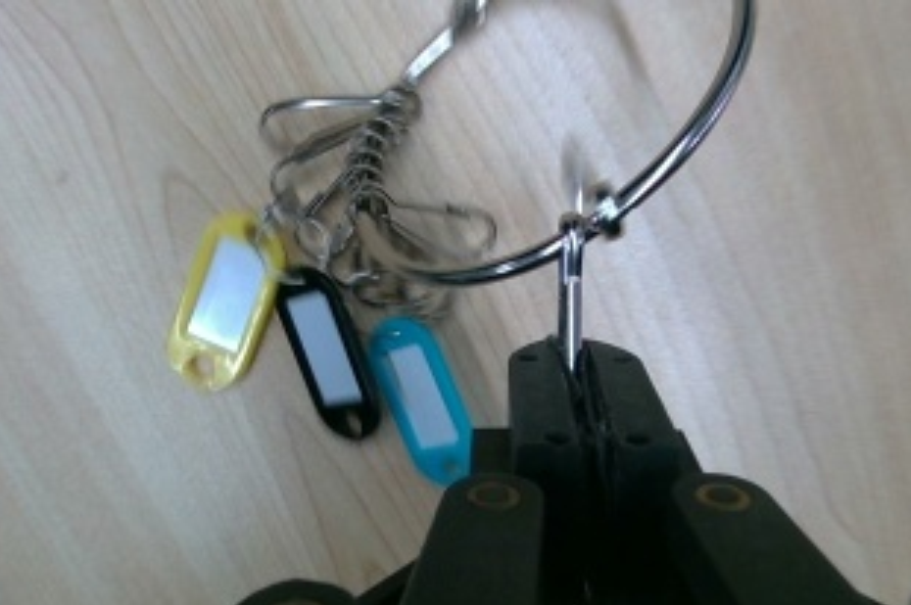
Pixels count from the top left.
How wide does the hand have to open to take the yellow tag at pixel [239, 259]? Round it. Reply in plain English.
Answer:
The width of the yellow tag at pixel [239, 259] is 2 cm.
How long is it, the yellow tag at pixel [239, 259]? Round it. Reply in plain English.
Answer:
The maximum extent of the yellow tag at pixel [239, 259] is roughly 5 cm.
